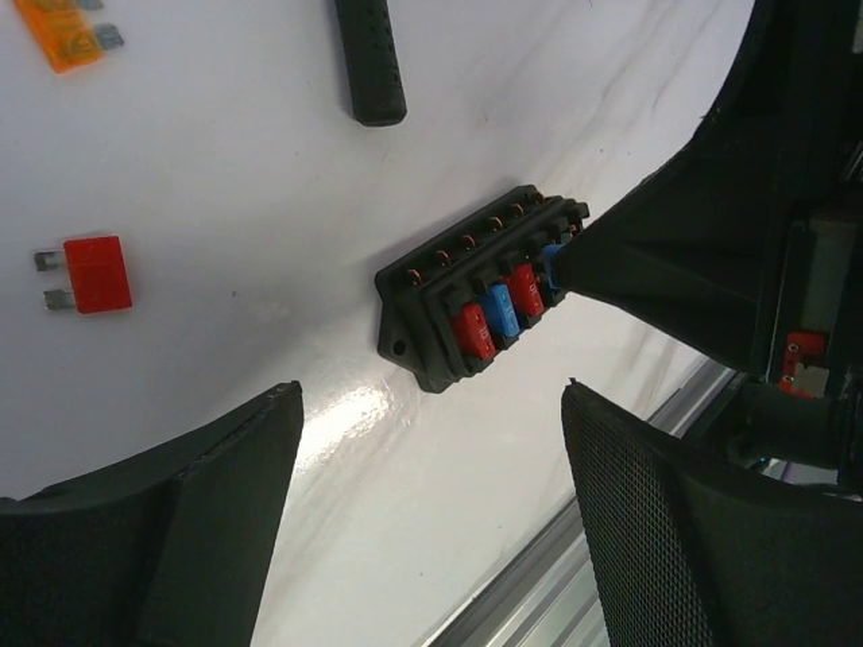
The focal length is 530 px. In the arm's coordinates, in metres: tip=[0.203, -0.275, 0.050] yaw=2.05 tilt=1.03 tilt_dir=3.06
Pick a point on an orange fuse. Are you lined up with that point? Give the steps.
Orange fuse: pixel (69, 34)
Where the gripper would land if lowered straight down: (329, 372)
Gap right in the picture ≈ -0.072 m
Gap up in the picture ≈ 0.091 m
Picture right, in the arm's axes = (cos(yaw), sin(yaw)) = (cos(2.05), sin(2.05)) = (-0.461, 0.887)
Picture up, in the arm's axes = (-sin(yaw), cos(yaw)) = (-0.887, -0.461)
Move = gap right × picture right + gap up × picture up = -0.072 × (-0.461, 0.887) + 0.091 × (-0.887, -0.461) = (-0.048, -0.106) m
New position = tip + move = (0.203, -0.275) + (-0.048, -0.106) = (0.155, -0.381) m
Length of the move = √((-0.048)² + (-0.106)²) = 0.116 m
Lined up (within 0.02 m)? 0.116 ≥ 0.02, so no
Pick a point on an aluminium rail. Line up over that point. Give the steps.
Aluminium rail: pixel (567, 580)
Where the gripper would land if lowered straight down: (329, 372)
Gap right in the picture ≈ 0.143 m
Gap up in the picture ≈ -0.128 m
Picture right, in the arm's axes = (cos(yaw), sin(yaw)) = (cos(2.05), sin(2.05)) = (-0.461, 0.887)
Picture up, in the arm's axes = (-sin(yaw), cos(yaw)) = (-0.887, -0.461)
Move = gap right × picture right + gap up × picture up = 0.143 × (-0.461, 0.887) + (-0.128) × (-0.887, -0.461) = (0.048, 0.186) m
New position = tip + move = (0.203, -0.275) + (0.048, 0.186) = (0.251, -0.089) m
Length of the move = √(0.048² + 0.186²) = 0.192 m
Lined up already (within 0.02 m)? 0.192 ≥ 0.02, so no
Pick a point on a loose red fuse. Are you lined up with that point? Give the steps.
Loose red fuse: pixel (95, 272)
Where the gripper would land if lowered straight down: (329, 372)
Gap right in the picture ≈ -0.069 m
Gap up in the picture ≈ 0.032 m
Picture right, in the arm's axes = (cos(yaw), sin(yaw)) = (cos(2.05), sin(2.05)) = (-0.461, 0.887)
Picture up, in the arm's axes = (-sin(yaw), cos(yaw)) = (-0.887, -0.461)
Move = gap right × picture right + gap up × picture up = -0.069 × (-0.461, 0.887) + 0.032 × (-0.887, -0.461) = (0.003, -0.076) m
New position = tip + move = (0.203, -0.275) + (0.003, -0.076) = (0.206, -0.351) m
Length of the move = √(0.003² + (-0.076)²) = 0.076 m
Lined up (within 0.02 m)? 0.076 ≥ 0.02, so no
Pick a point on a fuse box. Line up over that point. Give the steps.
Fuse box: pixel (472, 289)
Where the gripper would land if lowered straight down: (329, 372)
Gap right in the picture ≈ 0.041 m
Gap up in the picture ≈ 0.028 m
Picture right, in the arm's axes = (cos(yaw), sin(yaw)) = (cos(2.05), sin(2.05)) = (-0.461, 0.887)
Picture up, in the arm's axes = (-sin(yaw), cos(yaw)) = (-0.887, -0.461)
Move = gap right × picture right + gap up × picture up = 0.041 × (-0.461, 0.887) + 0.028 × (-0.887, -0.461) = (-0.044, 0.023) m
New position = tip + move = (0.203, -0.275) + (-0.044, 0.023) = (0.159, -0.252) m
Length of the move = √((-0.044)² + 0.023²) = 0.050 m
Lined up already (within 0.02 m)? 0.050 ≥ 0.02, so no
